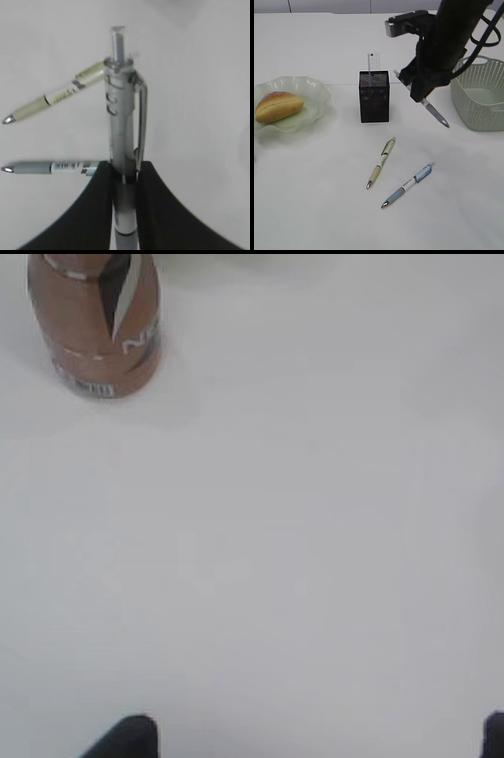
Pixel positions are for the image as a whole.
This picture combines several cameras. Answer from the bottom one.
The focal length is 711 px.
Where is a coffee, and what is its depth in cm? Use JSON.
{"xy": [97, 325], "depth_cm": 30.9}
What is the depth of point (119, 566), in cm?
37.1
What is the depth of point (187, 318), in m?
0.403
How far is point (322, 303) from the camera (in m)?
0.421
